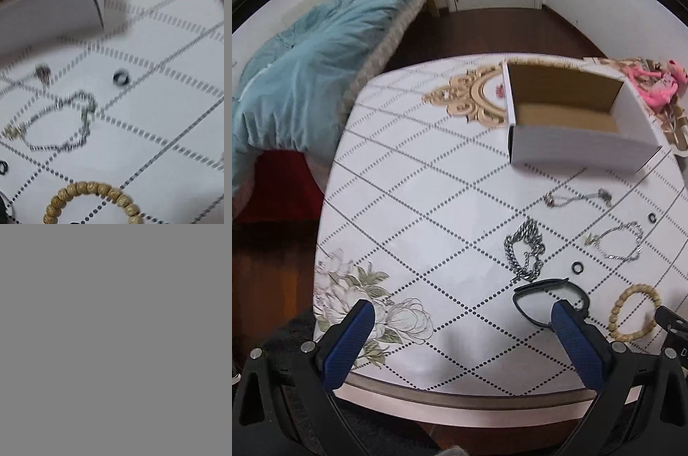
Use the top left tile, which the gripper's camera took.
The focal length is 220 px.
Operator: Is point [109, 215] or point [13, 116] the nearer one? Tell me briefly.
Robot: It's point [109, 215].
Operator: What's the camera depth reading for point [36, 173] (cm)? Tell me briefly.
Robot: Looks like 17 cm.
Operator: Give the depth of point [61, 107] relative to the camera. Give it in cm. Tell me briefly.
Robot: Approximately 19 cm.
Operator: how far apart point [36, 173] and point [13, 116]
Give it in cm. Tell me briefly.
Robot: About 6 cm.
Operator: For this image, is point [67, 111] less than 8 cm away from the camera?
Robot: no
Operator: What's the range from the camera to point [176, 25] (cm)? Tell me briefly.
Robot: I'd say 19 cm.
